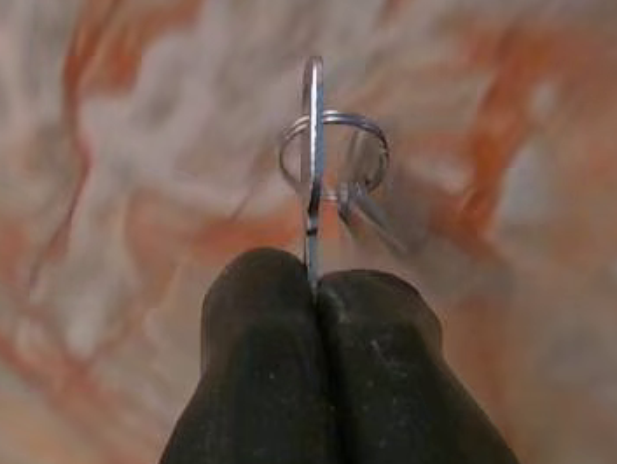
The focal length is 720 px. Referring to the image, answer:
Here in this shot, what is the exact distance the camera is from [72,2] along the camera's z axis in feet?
0.771

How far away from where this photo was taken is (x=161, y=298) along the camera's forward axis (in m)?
0.334

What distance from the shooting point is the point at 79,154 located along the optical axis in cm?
28.2

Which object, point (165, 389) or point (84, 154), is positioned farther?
point (165, 389)

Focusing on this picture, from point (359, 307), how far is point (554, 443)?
300mm

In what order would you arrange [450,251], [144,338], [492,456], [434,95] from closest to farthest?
[492,456], [434,95], [450,251], [144,338]

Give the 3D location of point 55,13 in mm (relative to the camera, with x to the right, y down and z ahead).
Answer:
(-87, -75, 240)

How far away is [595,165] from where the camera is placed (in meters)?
0.233

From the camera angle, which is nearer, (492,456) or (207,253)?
(492,456)

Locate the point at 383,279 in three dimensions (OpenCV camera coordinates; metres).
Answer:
(0.010, 0.006, 0.094)

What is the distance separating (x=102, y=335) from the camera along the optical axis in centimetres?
36.8

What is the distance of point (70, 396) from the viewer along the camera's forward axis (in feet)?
1.385

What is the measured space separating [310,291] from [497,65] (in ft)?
0.504

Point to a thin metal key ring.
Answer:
(334, 156)

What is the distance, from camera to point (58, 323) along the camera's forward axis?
0.370 m

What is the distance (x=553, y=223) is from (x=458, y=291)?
0.161 feet

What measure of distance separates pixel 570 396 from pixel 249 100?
191 mm

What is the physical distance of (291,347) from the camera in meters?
0.071
